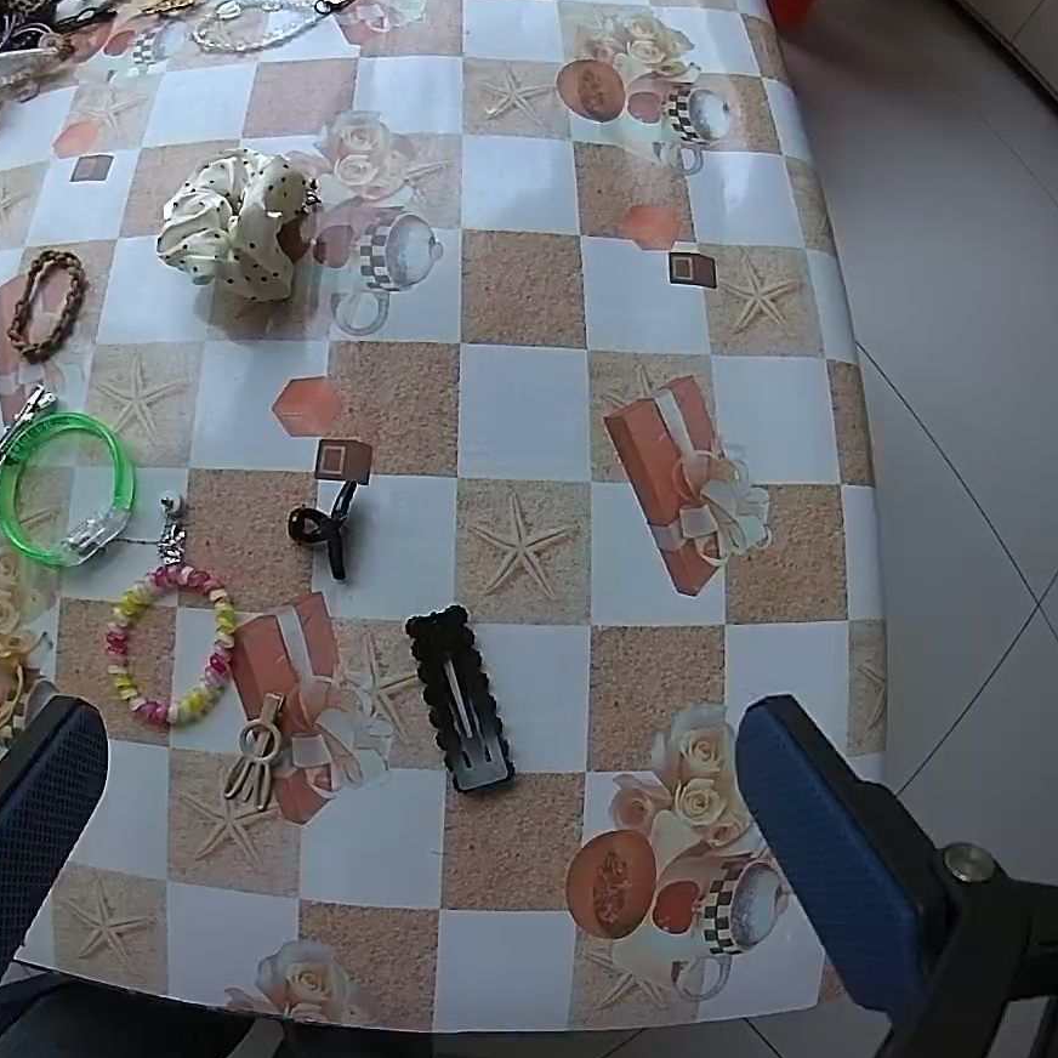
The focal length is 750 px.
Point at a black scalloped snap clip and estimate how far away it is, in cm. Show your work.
Location: (461, 701)
Edges: (432, 614), (487, 788)
Size in the image = sqrt((487 - 432)^2 + (788 - 614)^2) = 182 px
Physical size: about 8.1 cm
Depth = focal length * physical size / size in the image = 750 * 8.1 / 182 = 33.4 cm
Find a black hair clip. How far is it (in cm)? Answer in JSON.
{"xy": [313, 525], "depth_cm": 34.1}
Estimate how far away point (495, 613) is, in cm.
33.2
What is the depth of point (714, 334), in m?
0.355
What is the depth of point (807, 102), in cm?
105.6
